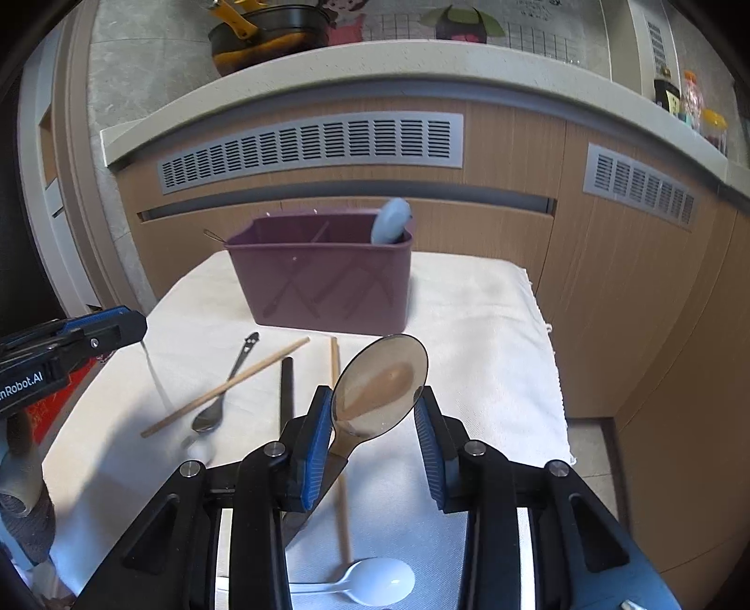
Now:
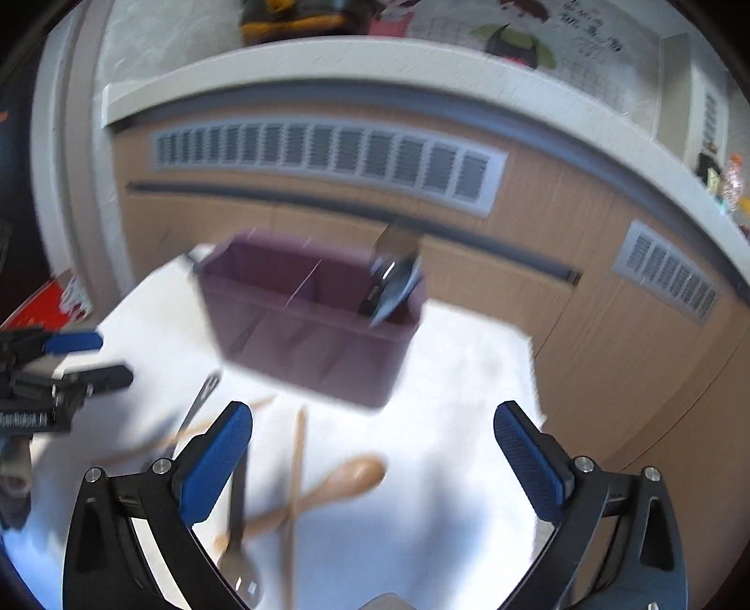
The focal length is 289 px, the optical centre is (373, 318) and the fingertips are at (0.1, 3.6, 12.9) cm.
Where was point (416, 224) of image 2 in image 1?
[403, 187]
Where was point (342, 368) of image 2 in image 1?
[363, 307]
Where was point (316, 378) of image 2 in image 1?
[342, 318]
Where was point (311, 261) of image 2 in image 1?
[321, 222]
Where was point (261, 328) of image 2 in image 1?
[288, 294]
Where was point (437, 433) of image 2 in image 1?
[454, 342]
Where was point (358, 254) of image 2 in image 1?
[361, 210]
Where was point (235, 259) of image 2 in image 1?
[257, 234]
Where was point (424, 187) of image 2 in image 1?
[403, 155]
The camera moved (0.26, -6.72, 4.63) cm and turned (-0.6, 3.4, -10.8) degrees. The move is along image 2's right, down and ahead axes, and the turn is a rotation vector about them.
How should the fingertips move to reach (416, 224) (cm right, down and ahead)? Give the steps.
Same point in image 1: (403, 187)
Lens distortion: too large to triangulate
Depth by eye ≈ 34.4 cm
Right of the camera ≈ 5.3 cm
Down from the camera ≈ -11.8 cm
Offset = (right, down, depth) - fingertips = (5.3, -11.8, 34.4) - (0.1, 3.6, 12.9) = (5.2, -15.4, 21.5) cm
Between the fingers? no
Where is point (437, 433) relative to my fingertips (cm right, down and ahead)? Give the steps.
Same point in image 1: (454, 342)
Lens distortion: too large to triangulate
Depth by eye ≈ 23.6 cm
Right of the camera ≈ 5.6 cm
Down from the camera ≈ 10.1 cm
Offset = (right, down, depth) - fingertips = (5.6, 10.1, 23.6) - (0.1, 3.6, 12.9) = (5.5, 6.5, 10.7) cm
Between the fingers? no
